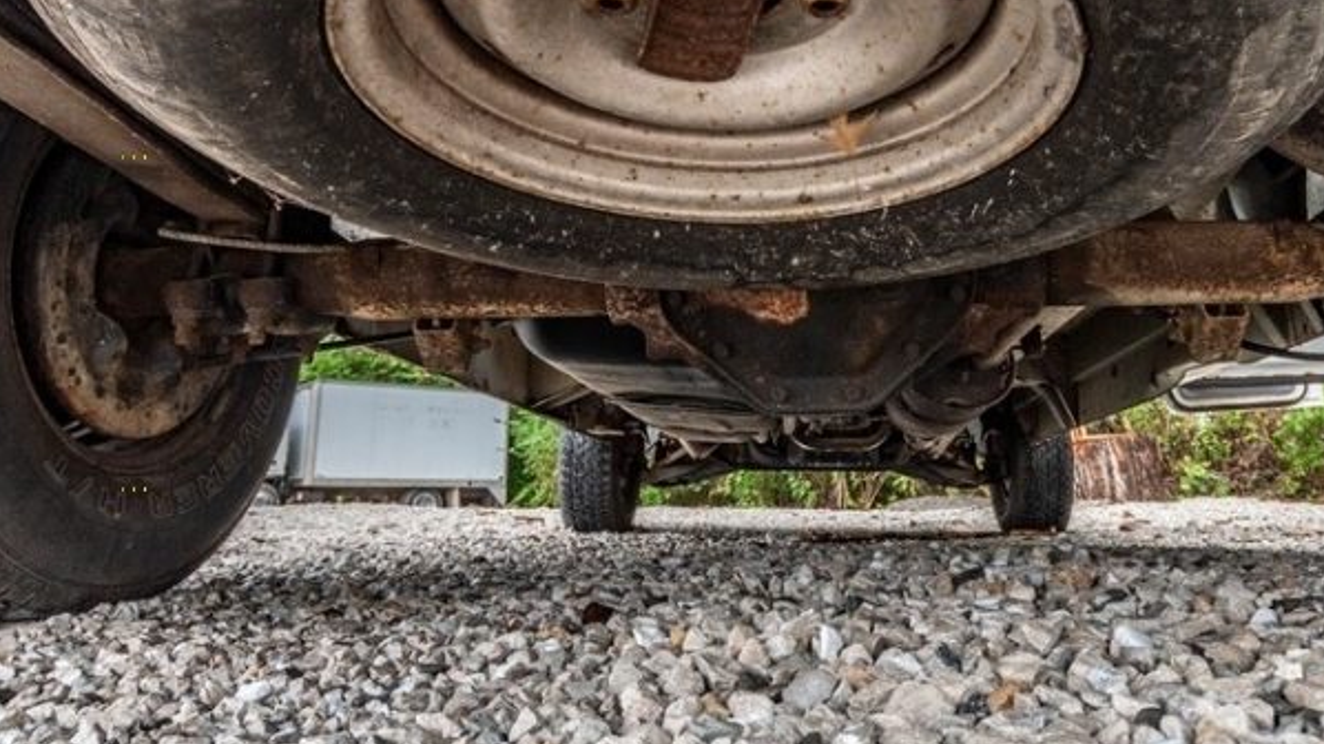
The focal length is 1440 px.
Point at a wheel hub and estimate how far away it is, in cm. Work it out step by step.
Position in the image: (705, 32)
Opposite edges: (333, 12), (1083, 52)
Apparent size = sqrt((1083 - 333)^2 + (52 - 12)^2) = 751 px
Real size: about 46.3 cm
Depth = focal length * real size / apparent size = 1440 * 46.3 / 751 = 88.8 cm
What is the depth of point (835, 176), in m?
0.961
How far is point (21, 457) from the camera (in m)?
1.128
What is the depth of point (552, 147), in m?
0.957
